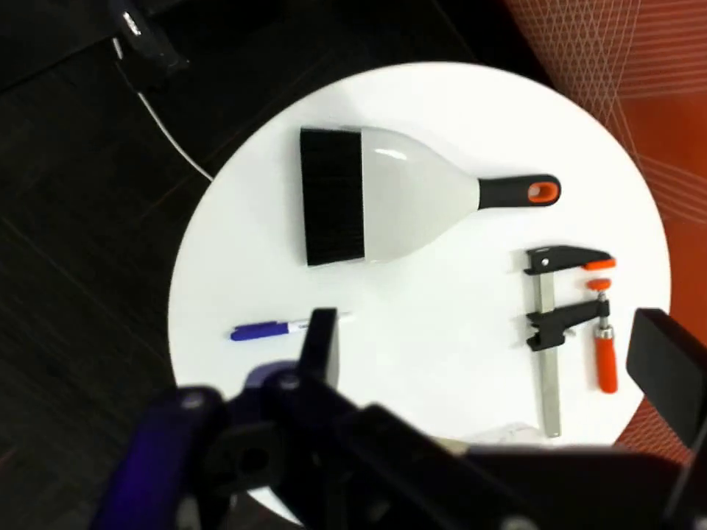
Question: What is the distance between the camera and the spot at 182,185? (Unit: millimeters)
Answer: 1297 mm

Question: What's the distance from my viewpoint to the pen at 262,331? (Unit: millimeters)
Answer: 600 mm

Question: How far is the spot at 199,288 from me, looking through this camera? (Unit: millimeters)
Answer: 585 mm

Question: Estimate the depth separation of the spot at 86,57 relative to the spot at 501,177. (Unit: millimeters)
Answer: 587 mm

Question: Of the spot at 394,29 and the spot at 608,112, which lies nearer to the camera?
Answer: the spot at 608,112

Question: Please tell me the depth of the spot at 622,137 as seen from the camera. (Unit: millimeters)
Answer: 968 mm

